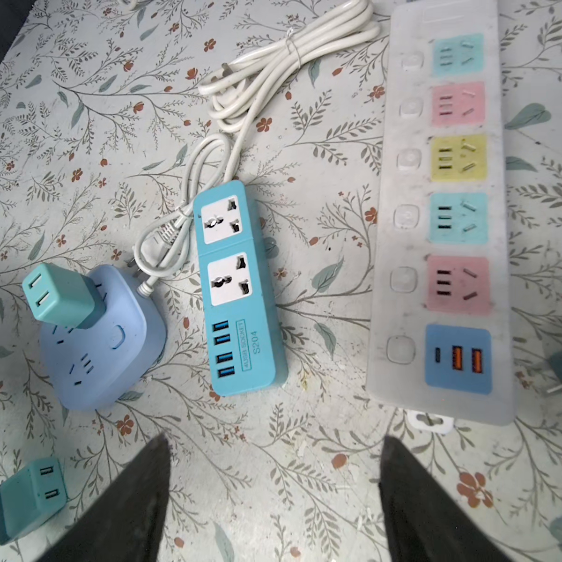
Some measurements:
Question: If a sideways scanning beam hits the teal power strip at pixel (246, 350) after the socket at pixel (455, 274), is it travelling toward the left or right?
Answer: left

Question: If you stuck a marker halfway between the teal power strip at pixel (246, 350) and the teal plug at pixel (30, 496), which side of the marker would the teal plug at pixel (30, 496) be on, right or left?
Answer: left

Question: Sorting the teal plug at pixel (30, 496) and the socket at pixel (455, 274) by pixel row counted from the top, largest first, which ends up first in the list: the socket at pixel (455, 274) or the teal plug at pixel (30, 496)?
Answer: the teal plug

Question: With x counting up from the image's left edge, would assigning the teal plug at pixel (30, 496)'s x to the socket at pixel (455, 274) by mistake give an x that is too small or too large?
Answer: too small

